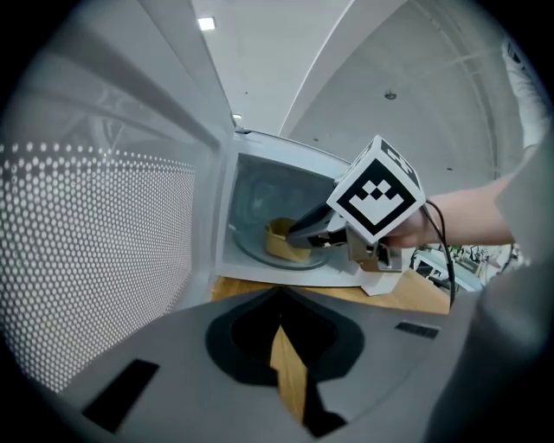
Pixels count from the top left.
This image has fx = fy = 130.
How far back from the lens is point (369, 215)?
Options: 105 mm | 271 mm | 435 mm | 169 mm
105 mm
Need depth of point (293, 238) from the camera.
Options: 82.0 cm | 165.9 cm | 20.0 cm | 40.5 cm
20.0 cm
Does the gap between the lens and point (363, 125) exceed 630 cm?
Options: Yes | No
No
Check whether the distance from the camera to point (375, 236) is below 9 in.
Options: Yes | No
Yes
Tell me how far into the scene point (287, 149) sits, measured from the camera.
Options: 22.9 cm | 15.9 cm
15.9 cm
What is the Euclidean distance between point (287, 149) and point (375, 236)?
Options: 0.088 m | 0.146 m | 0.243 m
0.146 m
